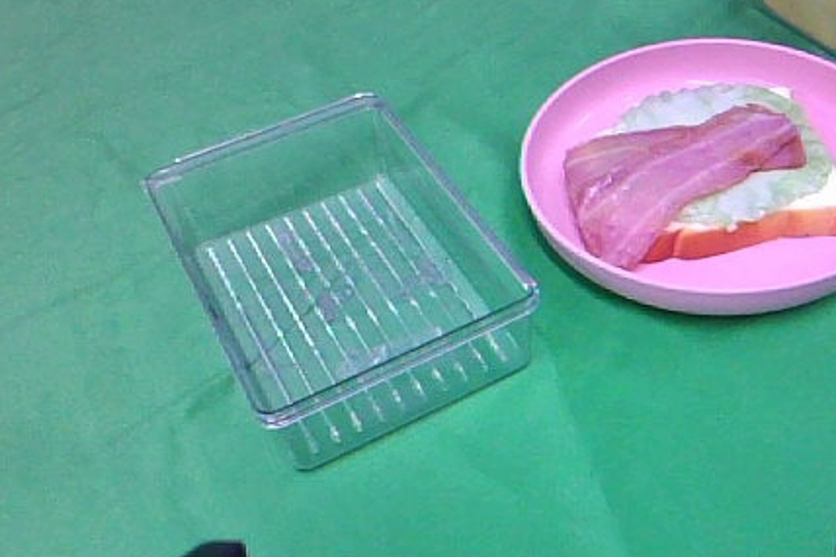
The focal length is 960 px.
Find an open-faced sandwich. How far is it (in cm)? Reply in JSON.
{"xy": [713, 169], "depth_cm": 50.3}
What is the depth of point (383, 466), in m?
0.43
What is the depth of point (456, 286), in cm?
49.9
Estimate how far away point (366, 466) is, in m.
0.43
